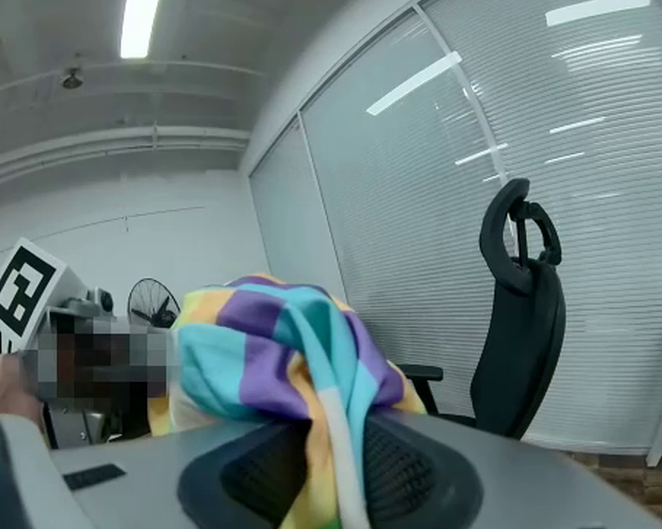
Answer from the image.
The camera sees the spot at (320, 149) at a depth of 5ft.
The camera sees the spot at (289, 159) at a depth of 6ft.
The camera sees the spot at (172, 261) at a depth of 6ft.
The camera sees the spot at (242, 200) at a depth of 8ft.
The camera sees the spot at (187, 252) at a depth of 6ft.
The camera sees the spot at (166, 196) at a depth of 6ft.
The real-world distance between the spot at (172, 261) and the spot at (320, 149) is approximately 5ft.
